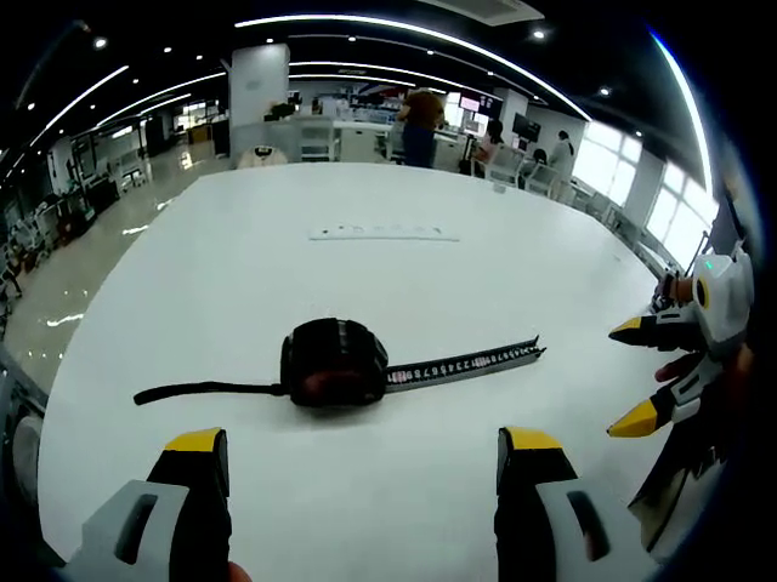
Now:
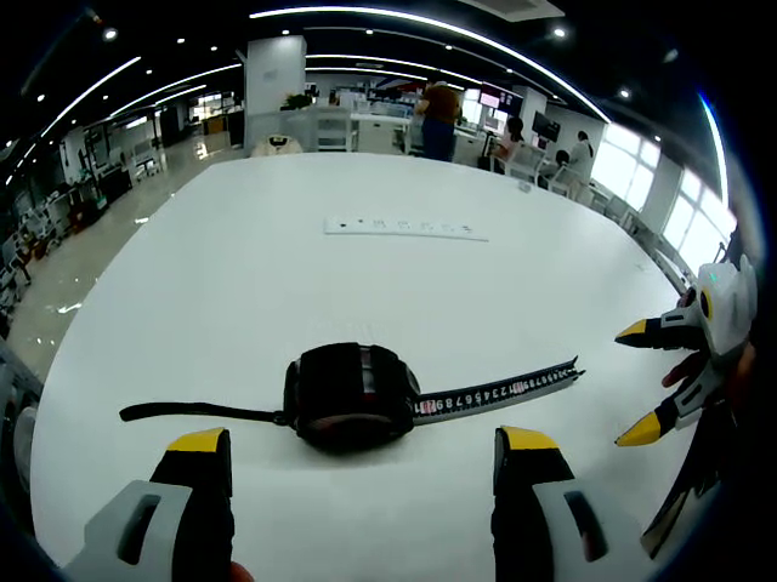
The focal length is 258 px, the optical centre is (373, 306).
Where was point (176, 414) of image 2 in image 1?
[187, 393]
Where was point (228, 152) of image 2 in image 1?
[213, 161]
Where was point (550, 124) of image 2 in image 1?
[530, 125]
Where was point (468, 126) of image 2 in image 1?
[449, 130]
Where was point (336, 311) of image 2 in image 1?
[322, 304]
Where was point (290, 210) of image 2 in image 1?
[279, 219]
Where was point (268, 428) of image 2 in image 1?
[267, 399]
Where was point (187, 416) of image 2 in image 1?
[197, 394]
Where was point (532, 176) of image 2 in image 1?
[512, 177]
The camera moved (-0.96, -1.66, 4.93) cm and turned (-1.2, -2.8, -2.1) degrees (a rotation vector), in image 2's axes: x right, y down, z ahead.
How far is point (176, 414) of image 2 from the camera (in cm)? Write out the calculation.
Match in image 1: (187, 393)
Lens distortion: too large to triangulate
Depth ≈ 16.4 cm
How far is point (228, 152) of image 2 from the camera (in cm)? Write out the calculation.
Match in image 1: (213, 161)
Lens distortion: too large to triangulate
Depth ≈ 359.5 cm
